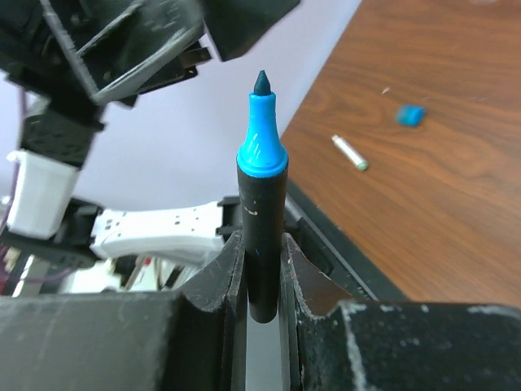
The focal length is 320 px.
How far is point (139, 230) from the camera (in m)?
0.465
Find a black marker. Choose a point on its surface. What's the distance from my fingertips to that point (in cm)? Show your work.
Where the fingertips would meet: at (264, 239), depth ≈ 14.9 cm
Black marker: at (262, 236), depth ≈ 11.1 cm
Forward = object depth - fingertip depth = 11.1 - 14.9 = -3.8 cm
Right of the fingertips ≈ 0.0 cm
Down from the fingertips ≈ -0.5 cm
Total distance = √(forward² + right² + down²) = √((-3.8)² + 0.0² + (-0.5)²) = 3.8 cm
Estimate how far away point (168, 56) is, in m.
0.151
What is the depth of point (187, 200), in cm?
77.4
